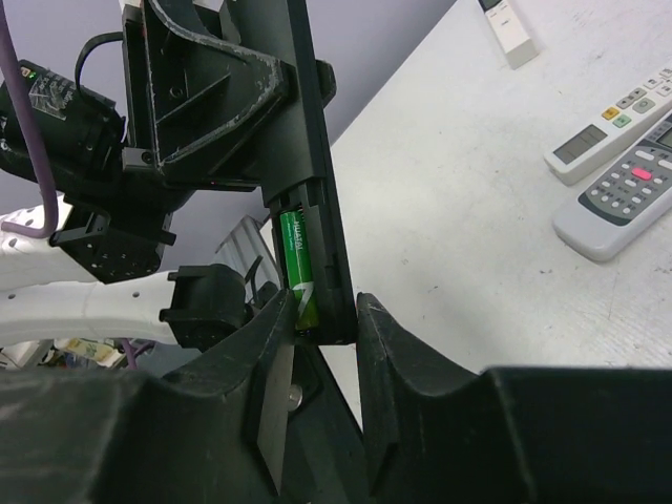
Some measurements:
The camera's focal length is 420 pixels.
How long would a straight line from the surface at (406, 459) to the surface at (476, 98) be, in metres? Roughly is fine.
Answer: 0.50 m
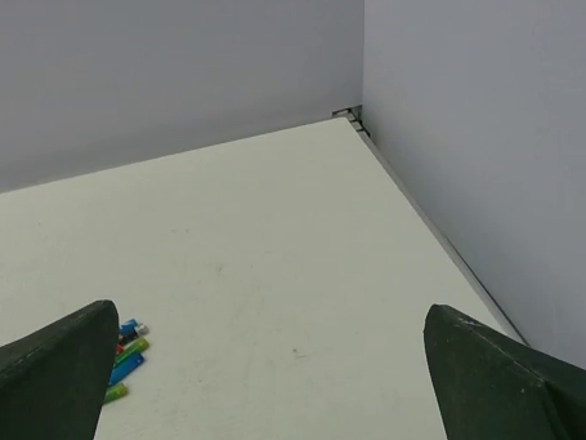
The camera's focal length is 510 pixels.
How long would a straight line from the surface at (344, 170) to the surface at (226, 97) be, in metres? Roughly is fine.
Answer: 0.21 m
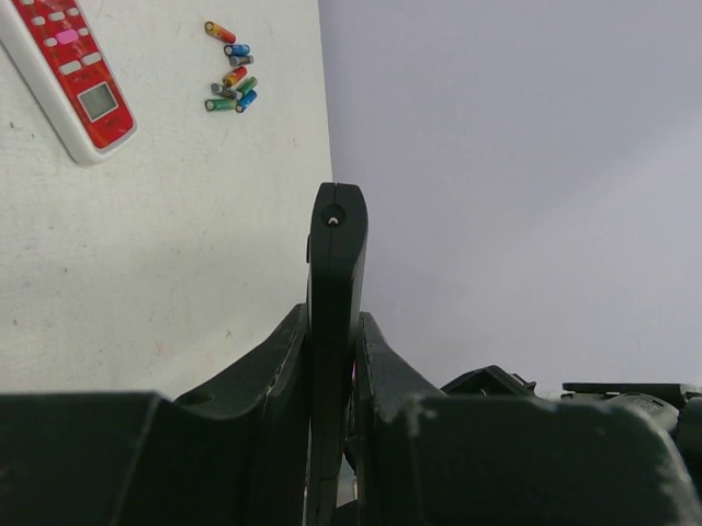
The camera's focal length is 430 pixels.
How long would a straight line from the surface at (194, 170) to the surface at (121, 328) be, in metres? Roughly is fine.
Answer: 0.15 m
